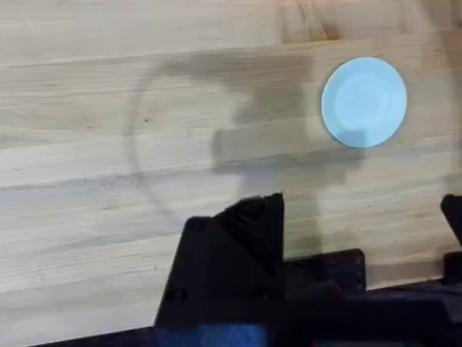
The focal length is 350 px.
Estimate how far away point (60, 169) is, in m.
0.43
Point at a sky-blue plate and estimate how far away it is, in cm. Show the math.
Position in the image: (365, 101)
Edge pixels: (363, 57), (363, 147)
Size in pixels = 147 − 57 = 90 px
Actual size ≈ 11.6 cm
Depth = focal length × actual size ÷ size in pixels = 350 × 11.6 ÷ 90 = 45.1 cm
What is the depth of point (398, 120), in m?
0.47
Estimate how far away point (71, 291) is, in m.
0.47
